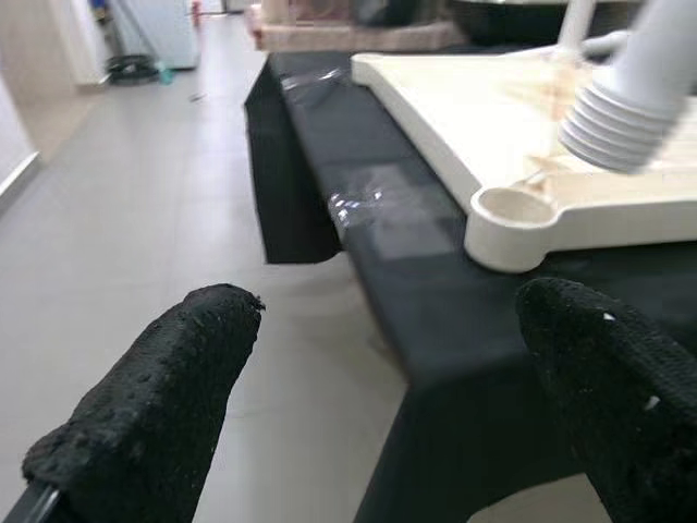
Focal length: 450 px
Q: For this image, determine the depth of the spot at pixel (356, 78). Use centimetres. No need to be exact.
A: It's 68cm away.
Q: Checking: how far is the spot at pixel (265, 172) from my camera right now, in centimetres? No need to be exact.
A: It's 101cm away.
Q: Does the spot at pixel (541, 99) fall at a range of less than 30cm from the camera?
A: No.
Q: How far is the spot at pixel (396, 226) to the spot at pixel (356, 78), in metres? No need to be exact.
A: My estimate is 0.43m.
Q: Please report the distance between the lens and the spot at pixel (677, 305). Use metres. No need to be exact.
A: The camera is 0.27m from the spot at pixel (677, 305).
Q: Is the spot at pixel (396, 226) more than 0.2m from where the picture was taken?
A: Yes.
